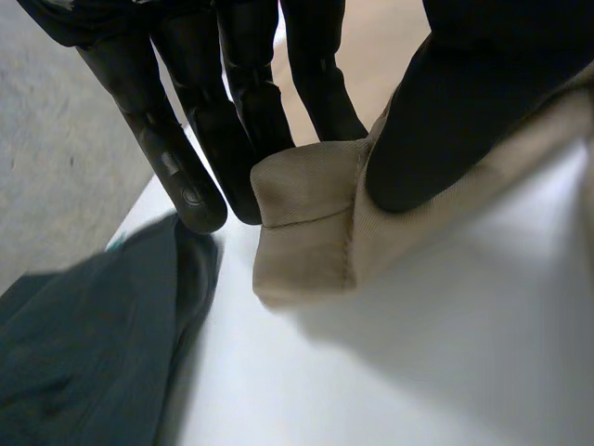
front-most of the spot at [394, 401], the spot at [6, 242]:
the spot at [394, 401]
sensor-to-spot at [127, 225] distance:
51.2 cm
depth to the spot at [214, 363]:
20.8 cm
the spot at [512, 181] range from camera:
14.0 cm
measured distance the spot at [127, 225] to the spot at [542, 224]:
50.5 cm
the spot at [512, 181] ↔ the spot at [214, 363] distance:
17.6 cm
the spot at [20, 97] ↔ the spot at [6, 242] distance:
18.8 cm
